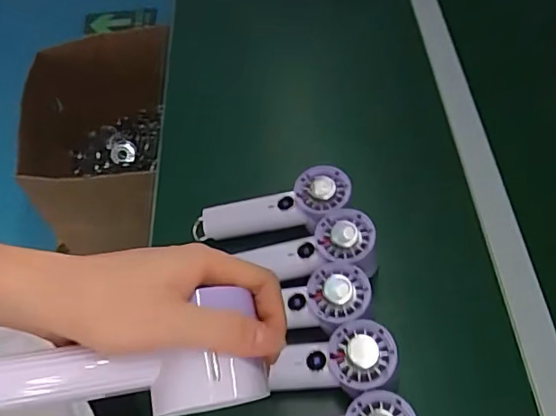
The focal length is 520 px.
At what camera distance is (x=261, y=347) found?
267 mm

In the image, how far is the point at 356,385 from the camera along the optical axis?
1.538 feet

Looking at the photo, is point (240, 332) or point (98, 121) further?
point (98, 121)

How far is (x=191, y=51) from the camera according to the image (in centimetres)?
165.6

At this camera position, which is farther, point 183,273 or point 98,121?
point 98,121

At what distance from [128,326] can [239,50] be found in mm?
1424

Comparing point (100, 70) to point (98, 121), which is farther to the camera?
point (98, 121)

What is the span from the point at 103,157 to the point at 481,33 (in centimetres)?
106.0

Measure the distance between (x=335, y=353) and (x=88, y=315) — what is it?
29.8cm

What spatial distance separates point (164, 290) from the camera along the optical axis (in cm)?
26.0

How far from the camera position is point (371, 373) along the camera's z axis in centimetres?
47.6

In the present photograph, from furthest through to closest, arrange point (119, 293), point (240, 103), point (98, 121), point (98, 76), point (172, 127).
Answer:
point (172, 127) → point (240, 103) → point (98, 121) → point (98, 76) → point (119, 293)

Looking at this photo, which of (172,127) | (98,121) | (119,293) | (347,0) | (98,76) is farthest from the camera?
(172,127)

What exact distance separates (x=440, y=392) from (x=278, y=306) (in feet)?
2.042

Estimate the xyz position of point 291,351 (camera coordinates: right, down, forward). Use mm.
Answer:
(13, 141, 511)

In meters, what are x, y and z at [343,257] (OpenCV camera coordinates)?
(0.069, 0.052, 0.544)

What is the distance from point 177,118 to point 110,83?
56.6cm

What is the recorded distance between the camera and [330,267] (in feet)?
1.753

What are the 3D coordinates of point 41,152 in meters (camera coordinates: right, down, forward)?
(-0.671, -0.157, 1.473)

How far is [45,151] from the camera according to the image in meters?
1.470

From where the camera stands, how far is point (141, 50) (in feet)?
4.181

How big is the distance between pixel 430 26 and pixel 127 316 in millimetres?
1268

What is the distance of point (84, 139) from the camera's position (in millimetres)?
1494
